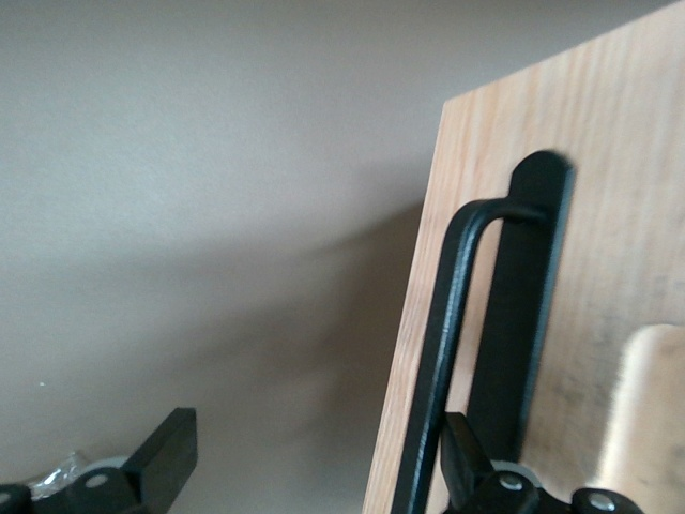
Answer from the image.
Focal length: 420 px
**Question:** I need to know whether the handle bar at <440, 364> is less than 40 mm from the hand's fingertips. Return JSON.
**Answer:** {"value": false}

